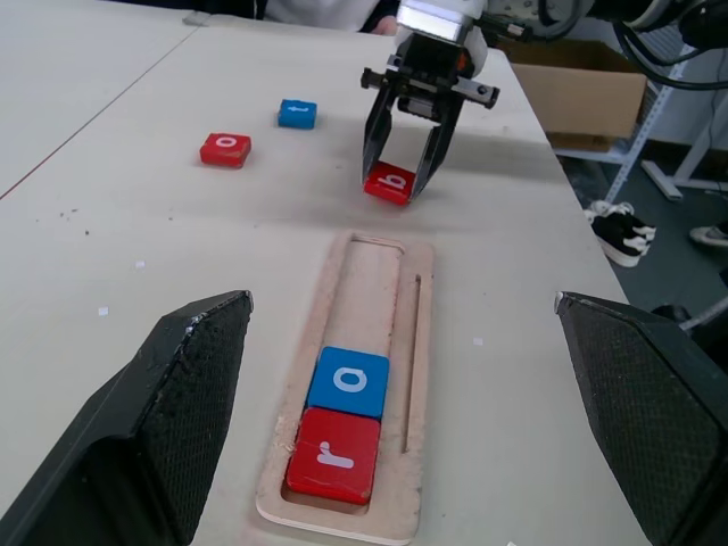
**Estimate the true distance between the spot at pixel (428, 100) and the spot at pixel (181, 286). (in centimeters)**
approx 19.0cm

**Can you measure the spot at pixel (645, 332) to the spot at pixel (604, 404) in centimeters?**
~1.8cm

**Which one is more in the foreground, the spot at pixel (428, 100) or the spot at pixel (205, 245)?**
Looks like the spot at pixel (205, 245).

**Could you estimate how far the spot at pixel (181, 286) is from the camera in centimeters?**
Around 22.2cm.

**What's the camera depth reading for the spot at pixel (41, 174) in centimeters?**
Maybe 27.4cm.

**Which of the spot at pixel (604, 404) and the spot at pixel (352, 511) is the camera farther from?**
That's the spot at pixel (352, 511).

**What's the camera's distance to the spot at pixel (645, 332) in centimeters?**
Looks like 7.3cm.

